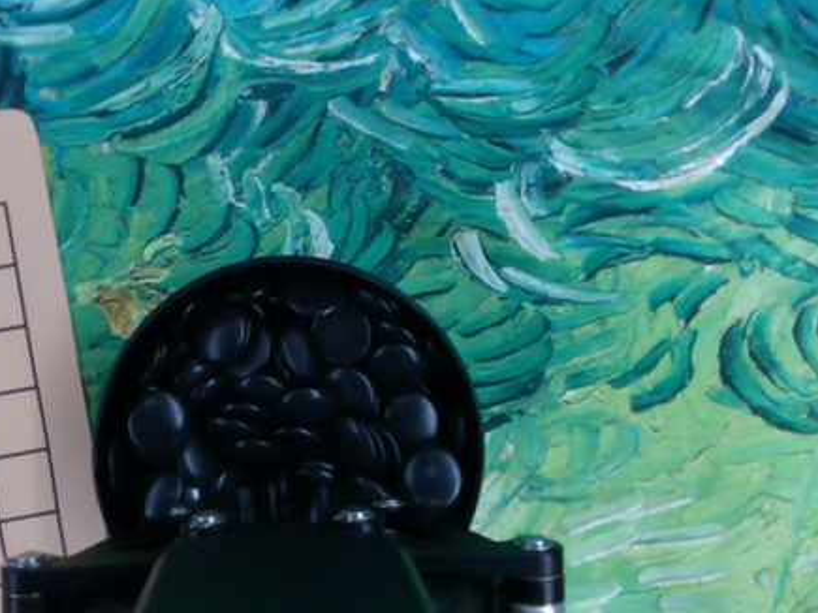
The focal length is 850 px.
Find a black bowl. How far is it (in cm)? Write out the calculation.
Pixel: (290, 390)
Edge pixels: (104, 400), (471, 390)
Apparent span = √((471 - 104)² + (400 - 390)²) = 367 px
Actual span ≈ 12.3 cm
Depth = focal length · actual span / apparent span = 850 · 12.3 / 367 = 28.5 cm
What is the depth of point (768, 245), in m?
0.327
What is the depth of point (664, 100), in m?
0.327
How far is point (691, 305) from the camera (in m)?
0.328
